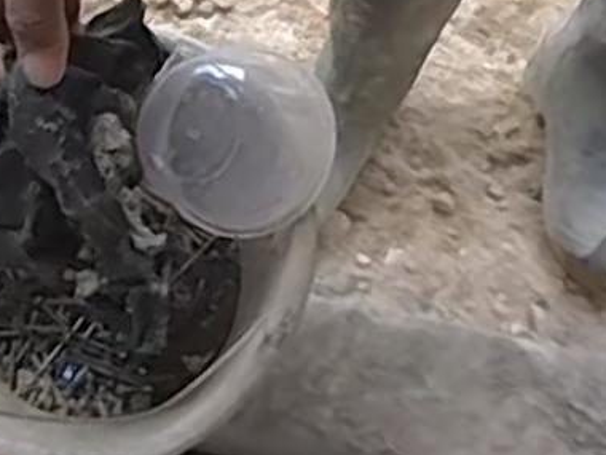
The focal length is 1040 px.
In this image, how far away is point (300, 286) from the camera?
560 mm

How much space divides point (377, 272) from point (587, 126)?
22.6cm

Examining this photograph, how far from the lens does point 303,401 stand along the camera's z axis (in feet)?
2.305

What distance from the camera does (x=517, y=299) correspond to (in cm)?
100.2

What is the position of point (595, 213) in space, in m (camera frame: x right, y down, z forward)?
(0.250, -0.015, 1.001)

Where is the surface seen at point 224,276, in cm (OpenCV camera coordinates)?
(-5.2, 3.1, 67.4)

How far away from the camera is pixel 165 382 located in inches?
25.42

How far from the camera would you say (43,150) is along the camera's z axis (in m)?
0.447

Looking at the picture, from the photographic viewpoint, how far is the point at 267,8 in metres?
1.112

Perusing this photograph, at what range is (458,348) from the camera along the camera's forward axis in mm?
732

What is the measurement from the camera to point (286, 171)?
1.844ft

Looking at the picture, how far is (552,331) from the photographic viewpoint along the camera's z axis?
1004mm

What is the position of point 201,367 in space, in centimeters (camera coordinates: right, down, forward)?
(-6.5, 8.7, 65.6)
